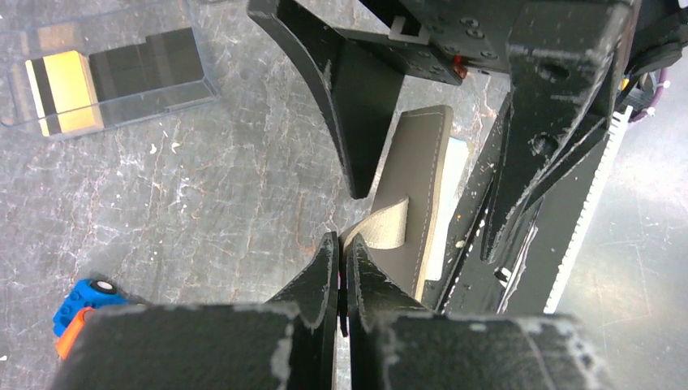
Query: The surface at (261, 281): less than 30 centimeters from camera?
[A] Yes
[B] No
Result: B
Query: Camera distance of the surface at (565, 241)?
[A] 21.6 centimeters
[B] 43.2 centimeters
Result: B
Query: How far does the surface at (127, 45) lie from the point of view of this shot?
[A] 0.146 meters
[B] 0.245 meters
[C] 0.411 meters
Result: C
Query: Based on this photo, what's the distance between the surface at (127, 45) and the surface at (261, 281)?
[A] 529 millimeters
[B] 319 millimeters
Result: B
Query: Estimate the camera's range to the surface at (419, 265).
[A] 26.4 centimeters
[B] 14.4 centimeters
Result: B
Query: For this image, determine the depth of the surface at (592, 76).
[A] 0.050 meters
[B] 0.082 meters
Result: B
